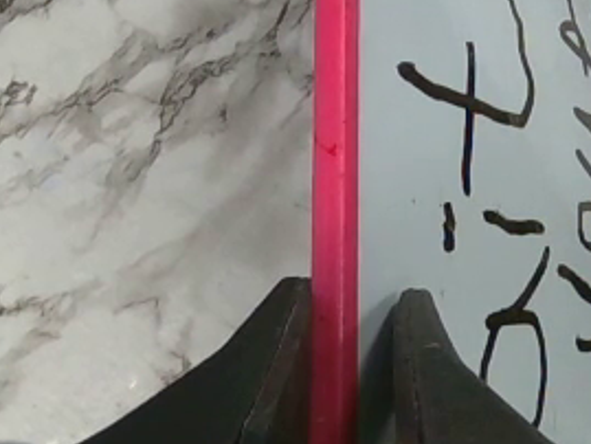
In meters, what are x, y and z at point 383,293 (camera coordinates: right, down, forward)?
(0.014, 0.012, 0.140)

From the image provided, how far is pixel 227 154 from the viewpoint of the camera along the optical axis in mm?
369

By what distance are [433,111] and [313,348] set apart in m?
0.056

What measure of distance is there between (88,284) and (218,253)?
5.3 centimetres

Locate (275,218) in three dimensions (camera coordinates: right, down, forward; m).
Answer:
(-0.008, -0.001, 0.365)

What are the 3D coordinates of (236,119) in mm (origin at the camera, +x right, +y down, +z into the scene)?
(-25, -44, 371)

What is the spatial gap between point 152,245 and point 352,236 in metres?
0.237

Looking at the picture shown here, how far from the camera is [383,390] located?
13.4cm

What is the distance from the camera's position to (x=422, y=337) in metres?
0.116

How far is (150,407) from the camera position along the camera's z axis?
3.69 inches

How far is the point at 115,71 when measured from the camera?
1.224 ft

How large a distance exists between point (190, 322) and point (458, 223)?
0.211 metres

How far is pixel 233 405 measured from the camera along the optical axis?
93 millimetres

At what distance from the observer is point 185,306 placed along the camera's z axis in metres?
0.359

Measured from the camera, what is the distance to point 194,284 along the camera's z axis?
0.360 metres

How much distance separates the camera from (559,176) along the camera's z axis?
0.685 ft

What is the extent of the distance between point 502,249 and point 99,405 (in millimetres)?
221
